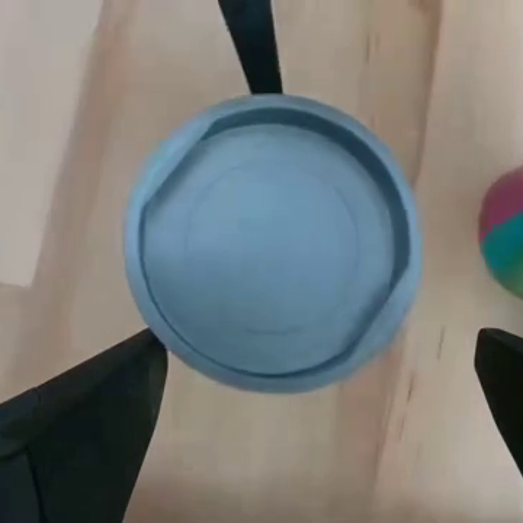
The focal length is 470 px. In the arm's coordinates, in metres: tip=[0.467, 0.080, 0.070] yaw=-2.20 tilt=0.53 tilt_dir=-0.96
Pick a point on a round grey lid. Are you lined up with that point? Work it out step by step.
Round grey lid: at (273, 238)
Spot straight below the gripper: (329, 345)
Error right in the image ≈ -0.013 m
Error up in the image ≈ 0.024 m
Image right, in the arm's axes = (cos(yaw), sin(yaw)) = (cos(-2.20), sin(-2.20)) = (-0.589, -0.808)
Image up, in the arm's axes = (-sin(yaw), cos(yaw)) = (0.808, -0.589)
Move = error right * image right + error up * image up = -0.013 * (-0.589, -0.808) + 0.024 * (0.808, -0.589) = (0.027, -0.004) m
Goal = tip + move = (0.467, 0.080) + (0.027, -0.004) = (0.494, 0.076) m
Length of the move = sqrt(0.027^2 + (-0.004)^2) = 0.027 m
Lined up (within 0.02 m)? 0.027 >= 0.02, so no
